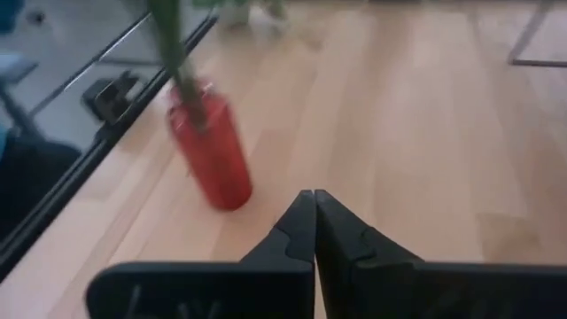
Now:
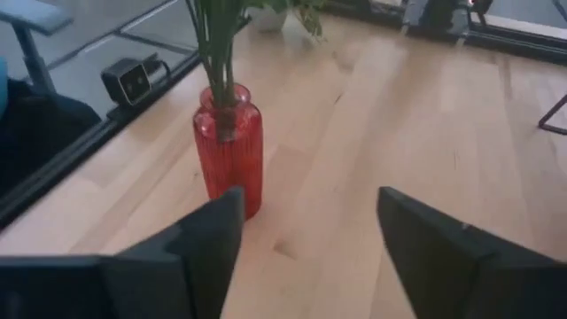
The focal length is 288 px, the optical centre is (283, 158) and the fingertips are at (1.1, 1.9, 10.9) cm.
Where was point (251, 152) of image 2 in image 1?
[226, 139]
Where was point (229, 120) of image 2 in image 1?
[198, 113]
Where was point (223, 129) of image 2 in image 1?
[196, 123]
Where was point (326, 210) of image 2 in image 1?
[314, 182]
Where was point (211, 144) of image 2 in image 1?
[188, 139]
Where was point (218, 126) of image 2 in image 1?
[190, 121]
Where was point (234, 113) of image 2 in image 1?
[201, 105]
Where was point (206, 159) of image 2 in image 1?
[188, 154]
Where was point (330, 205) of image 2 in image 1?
[317, 177]
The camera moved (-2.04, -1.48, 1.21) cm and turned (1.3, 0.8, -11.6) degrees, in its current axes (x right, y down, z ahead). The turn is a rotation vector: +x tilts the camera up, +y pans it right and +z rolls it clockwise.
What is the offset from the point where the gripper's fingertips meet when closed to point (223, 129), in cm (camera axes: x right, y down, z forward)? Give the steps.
In image 1: (196, 123)
Lens distortion: small
With the camera's turn undone = (196, 123) rotated by (-1.3, -0.8, 11.6) degrees = (200, 112)
Disparity in x = 200 - 223 = -23 px
Pixels from centre = 200 - 283 = -83 px
Depth = (focal length × move right - pixels from centre × move ahead) / disparity = (288 × (-2.04) - (-83) × 1.21) / (-23) = (-587.52 - (-100.43)) / (-23) = -487.09 / (-23) = 21.2 cm
Right of the camera = (x - centre x) × depth / focal length = (223 - 283) × 21.2 / 288 = -4.4 cm
Down from the camera = (y - centre y) × depth / focal length = (129 - 158) × 21.2 / 288 = -2.1 cm
From the fingertips = (right, down, depth) - fingertips = (-4.4, -2.1, 21.2) - (1.1, 1.9, 10.9) = (-5.5, -4.0, 10.3) cm
Between the fingers? no
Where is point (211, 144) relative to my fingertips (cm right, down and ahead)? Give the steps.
In image 1: (188, 139)
Lens distortion: small
With the camera's turn undone = (188, 139) rotated by (-1.3, -0.8, 11.6) degrees = (189, 126)
Disparity in x = 189 - 211 = -22 px
Pixels from centre = 189 - 283 = -94 px
Depth = (focal length × move right - pixels from centre × move ahead) / disparity = (288 × (-2.04) - (-94) × 1.21) / (-22) = (-587.52 - (-113.74)) / (-22) = -473.78 / (-22) = 21.5 cm
Right of the camera = (x - centre x) × depth / focal length = (211 - 283) × 21.5 / 288 = -5.4 cm
Down from the camera = (y - centre y) × depth / focal length = (144 - 158) × 21.5 / 288 = -1.0 cm
From the fingertips = (right, down, depth) - fingertips = (-5.4, -1.0, 21.5) - (1.1, 1.9, 10.9) = (-6.5, -2.9, 10.6) cm
Between the fingers? no
